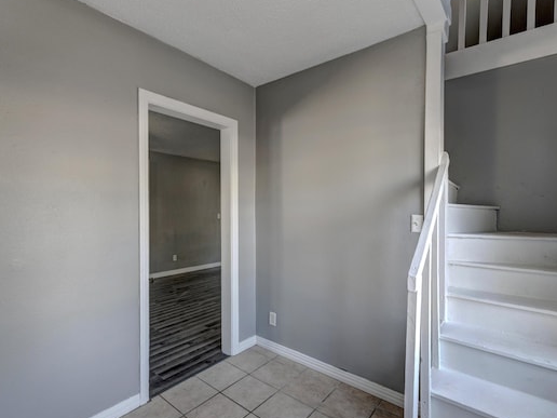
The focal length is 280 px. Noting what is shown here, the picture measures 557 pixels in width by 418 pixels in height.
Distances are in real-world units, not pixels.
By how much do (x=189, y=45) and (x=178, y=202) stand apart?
14.1ft

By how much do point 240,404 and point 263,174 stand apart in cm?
188

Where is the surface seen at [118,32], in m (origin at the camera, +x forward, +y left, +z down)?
(1.79, 1.04, -1.13)

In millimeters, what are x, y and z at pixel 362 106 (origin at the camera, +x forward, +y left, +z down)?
(2153, -624, -770)

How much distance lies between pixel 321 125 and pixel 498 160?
1733 millimetres

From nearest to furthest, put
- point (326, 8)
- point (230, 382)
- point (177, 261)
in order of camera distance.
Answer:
point (326, 8) < point (230, 382) < point (177, 261)

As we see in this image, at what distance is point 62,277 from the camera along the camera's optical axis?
154 centimetres

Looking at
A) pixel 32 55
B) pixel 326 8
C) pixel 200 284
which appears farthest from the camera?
pixel 200 284

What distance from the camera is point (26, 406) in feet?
4.56

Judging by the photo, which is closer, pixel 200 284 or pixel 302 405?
pixel 302 405

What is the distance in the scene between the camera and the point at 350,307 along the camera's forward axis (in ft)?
7.18

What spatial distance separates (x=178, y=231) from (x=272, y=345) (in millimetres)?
4048

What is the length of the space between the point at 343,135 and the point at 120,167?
1.63 meters

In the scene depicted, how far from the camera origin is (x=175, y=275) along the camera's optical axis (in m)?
5.74

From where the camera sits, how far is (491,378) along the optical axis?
1375 millimetres

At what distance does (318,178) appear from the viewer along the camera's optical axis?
2.37 m

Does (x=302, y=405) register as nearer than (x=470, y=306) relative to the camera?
No

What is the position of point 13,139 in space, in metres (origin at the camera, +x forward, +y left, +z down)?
(1.38, 1.35, -0.35)

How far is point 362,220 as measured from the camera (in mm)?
2145

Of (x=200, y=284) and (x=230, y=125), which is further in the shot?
(x=200, y=284)

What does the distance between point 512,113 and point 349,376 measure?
2.70 meters

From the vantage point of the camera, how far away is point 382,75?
2.07 metres

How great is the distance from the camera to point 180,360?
2.43 metres
